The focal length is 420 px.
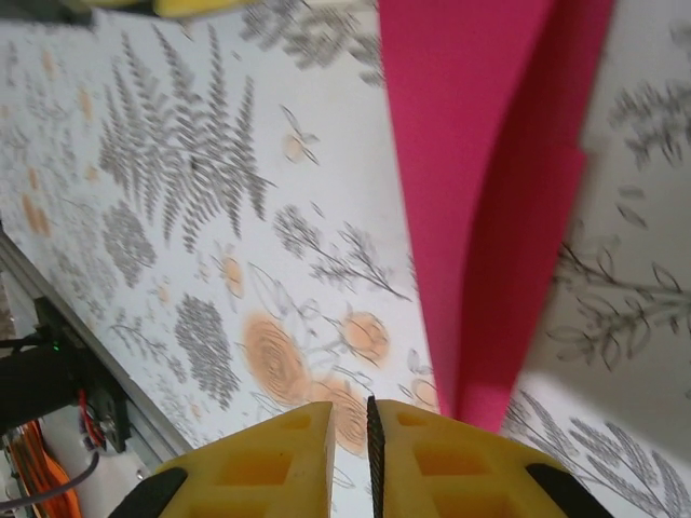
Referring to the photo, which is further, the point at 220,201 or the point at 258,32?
the point at 220,201

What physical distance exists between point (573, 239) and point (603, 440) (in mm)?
47

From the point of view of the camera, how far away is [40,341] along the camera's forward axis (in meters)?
0.413

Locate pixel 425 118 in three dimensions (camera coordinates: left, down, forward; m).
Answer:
(-0.018, -0.034, 0.100)

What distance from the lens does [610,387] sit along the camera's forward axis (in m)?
0.091

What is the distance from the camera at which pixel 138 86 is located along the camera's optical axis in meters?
0.197

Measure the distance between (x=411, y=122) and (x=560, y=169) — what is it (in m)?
0.036

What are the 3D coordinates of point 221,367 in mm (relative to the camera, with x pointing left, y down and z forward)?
(64, 55, 211)

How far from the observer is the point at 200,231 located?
7.57 inches

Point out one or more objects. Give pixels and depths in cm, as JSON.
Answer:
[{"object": "paper", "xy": [487, 194], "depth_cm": 9.5}]

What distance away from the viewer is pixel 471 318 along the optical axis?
0.104m

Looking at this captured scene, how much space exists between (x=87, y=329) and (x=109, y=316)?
74 millimetres

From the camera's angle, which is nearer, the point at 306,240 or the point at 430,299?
the point at 430,299

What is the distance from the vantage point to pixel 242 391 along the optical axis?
203 millimetres

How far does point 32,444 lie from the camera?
749 mm

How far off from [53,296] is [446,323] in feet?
1.484

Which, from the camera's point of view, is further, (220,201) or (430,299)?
(220,201)

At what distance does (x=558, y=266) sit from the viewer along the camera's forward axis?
92 millimetres
